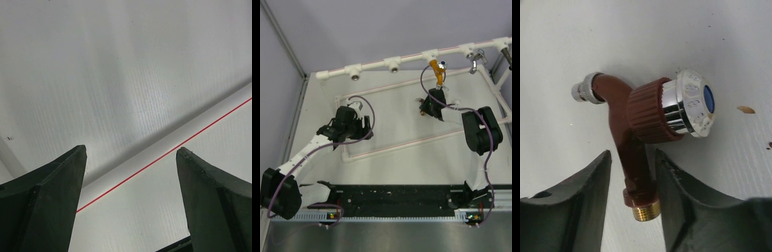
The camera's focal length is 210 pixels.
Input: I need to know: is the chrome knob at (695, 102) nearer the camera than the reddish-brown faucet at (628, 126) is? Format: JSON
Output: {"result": true}
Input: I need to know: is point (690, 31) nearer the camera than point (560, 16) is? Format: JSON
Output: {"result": true}
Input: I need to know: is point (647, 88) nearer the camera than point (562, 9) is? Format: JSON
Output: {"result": true}
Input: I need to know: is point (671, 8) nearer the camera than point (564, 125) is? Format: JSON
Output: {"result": true}
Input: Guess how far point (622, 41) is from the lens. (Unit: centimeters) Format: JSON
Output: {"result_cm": 15.1}
